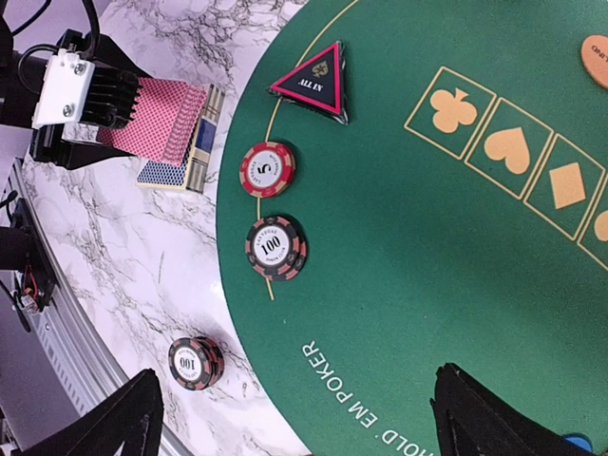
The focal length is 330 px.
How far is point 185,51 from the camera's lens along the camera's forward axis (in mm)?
290

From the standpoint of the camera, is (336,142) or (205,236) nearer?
(336,142)

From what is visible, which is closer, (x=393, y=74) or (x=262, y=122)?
(x=393, y=74)

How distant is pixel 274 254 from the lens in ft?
0.711

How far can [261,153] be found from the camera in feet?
0.740

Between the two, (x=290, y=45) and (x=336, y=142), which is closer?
(x=336, y=142)

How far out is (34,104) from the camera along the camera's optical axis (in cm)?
17.1

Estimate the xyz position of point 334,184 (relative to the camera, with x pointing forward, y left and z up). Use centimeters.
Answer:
(21.3, -2.5, 2.7)

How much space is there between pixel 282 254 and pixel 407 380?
0.377 ft

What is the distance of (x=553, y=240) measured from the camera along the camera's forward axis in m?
0.156

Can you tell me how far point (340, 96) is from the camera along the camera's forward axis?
209 millimetres

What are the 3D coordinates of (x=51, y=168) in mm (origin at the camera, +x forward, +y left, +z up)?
(376, 352, 82)

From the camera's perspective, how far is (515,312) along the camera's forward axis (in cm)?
16.1

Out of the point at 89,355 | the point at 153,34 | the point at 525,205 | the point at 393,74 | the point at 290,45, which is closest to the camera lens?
the point at 525,205

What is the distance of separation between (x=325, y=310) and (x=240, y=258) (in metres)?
0.072

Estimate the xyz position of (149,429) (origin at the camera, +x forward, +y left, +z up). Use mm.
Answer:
(81, 45, -63)

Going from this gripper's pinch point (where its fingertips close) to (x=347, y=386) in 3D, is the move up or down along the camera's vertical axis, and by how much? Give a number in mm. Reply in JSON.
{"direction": "down", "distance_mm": 52}

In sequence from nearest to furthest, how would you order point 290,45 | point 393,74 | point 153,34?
1. point 393,74
2. point 290,45
3. point 153,34

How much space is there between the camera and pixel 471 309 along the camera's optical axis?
0.563ft

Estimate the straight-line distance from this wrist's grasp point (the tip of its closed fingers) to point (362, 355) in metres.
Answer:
0.112

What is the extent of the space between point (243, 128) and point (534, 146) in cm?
21.0

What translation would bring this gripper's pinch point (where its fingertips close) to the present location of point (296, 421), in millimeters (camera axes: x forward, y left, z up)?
(109, 1, -86)

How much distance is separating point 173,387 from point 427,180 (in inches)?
10.22

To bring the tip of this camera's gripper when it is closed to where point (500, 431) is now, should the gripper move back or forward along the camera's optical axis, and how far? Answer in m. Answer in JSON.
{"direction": "back", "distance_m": 0.038}

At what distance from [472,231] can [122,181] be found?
0.313 m

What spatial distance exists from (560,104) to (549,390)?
0.609ft

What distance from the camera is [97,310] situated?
297mm
